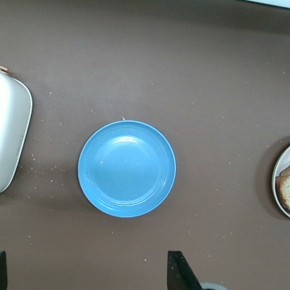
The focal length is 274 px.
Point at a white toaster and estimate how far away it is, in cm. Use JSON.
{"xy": [4, 122], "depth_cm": 38.8}
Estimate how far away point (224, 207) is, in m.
0.60
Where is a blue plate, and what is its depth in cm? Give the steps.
Pixel: (126, 167)
Opposite edges: (77, 168), (176, 168)
Span in the image = 176 - 77 = 99 px
Actual span ~ 20.0 cm
Depth = focal length * actual span / span in the image = 274 * 20.0 / 99 = 55.4 cm
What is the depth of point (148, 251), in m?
0.60
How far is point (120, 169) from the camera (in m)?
0.56
